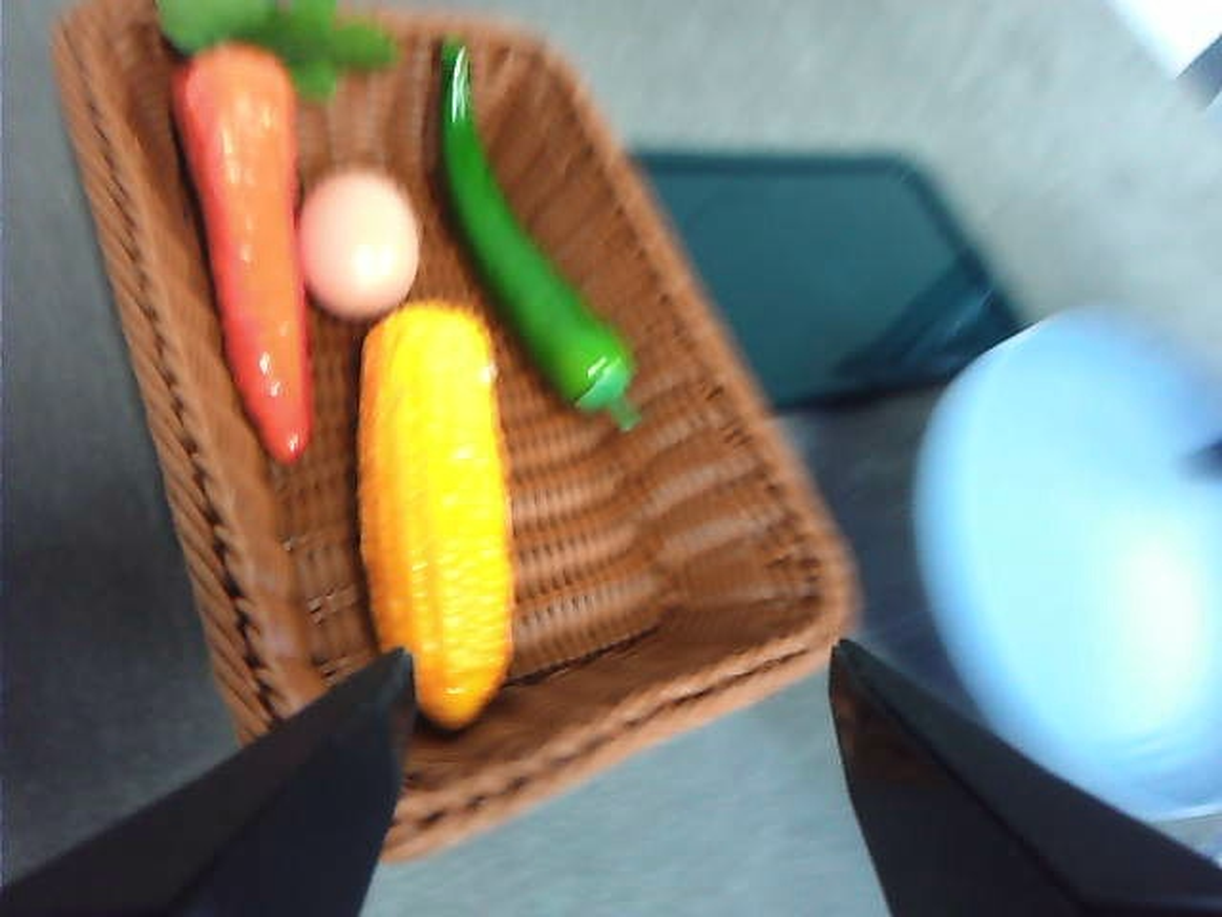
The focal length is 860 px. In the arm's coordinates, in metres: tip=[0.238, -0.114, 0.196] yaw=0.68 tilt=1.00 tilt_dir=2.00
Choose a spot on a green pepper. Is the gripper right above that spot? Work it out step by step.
Green pepper: pixel (579, 352)
Where the gripper would land: (462, 825)
Offset right in the picture ≈ 0.030 m
Offset up in the picture ≈ 0.169 m
Picture right, in the arm's axes = (cos(yaw), sin(yaw)) = (cos(0.68), sin(0.68)) = (0.778, 0.629)
Picture up, in the arm's axes = (-sin(yaw), cos(yaw)) = (-0.629, 0.778)
Move = offset right · picture right + offset up · picture up = 0.030 · (0.778, 0.629) + 0.169 · (-0.629, 0.778) = (-0.083, 0.150) m
New position = tip + move = (0.238, -0.114) + (-0.083, 0.150) = (0.155, 0.036) m
Distance to move = √((-0.083)² + 0.150²) = 0.171 m
Lined up (within 0.02 m)? 0.171 ≥ 0.02, so no
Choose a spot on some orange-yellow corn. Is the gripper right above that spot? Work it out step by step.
Orange-yellow corn: pixel (434, 501)
Where the gripper would land: (462, 825)
Offset right in the picture ≈ -0.017 m
Offset up in the picture ≈ 0.091 m
Picture right, in the arm's axes = (cos(yaw), sin(yaw)) = (cos(0.68), sin(0.68)) = (0.778, 0.629)
Picture up, in the arm's axes = (-sin(yaw), cos(yaw)) = (-0.629, 0.778)
Move = offset right · picture right + offset up · picture up = -0.017 · (0.778, 0.629) + 0.091 · (-0.629, 0.778) = (-0.070, 0.060) m
New position = tip + move = (0.238, -0.114) + (-0.070, 0.060) = (0.168, -0.054) m
Distance to move = √((-0.070)² + 0.060²) = 0.092 m
Lined up (within 0.02 m)? 0.092 ≥ 0.02, so no
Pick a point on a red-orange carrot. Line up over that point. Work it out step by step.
Red-orange carrot: pixel (235, 104)
Where the gripper would land: (462, 825)
Offset right in the picture ≈ -0.099 m
Offset up in the picture ≈ 0.211 m
Picture right, in the arm's axes = (cos(yaw), sin(yaw)) = (cos(0.68), sin(0.68)) = (0.778, 0.629)
Picture up, in the arm's axes = (-sin(yaw), cos(yaw)) = (-0.629, 0.778)
Move = offset right · picture right + offset up · picture up = -0.099 · (0.778, 0.629) + 0.211 · (-0.629, 0.778) = (-0.210, 0.102) m
New position = tip + move = (0.238, -0.114) + (-0.210, 0.102) = (0.028, -0.012) m
Distance to move = √((-0.210)² + 0.102²) = 0.233 m
Lined up to begin with (within 0.02 m)? 0.233 ≥ 0.02, so no
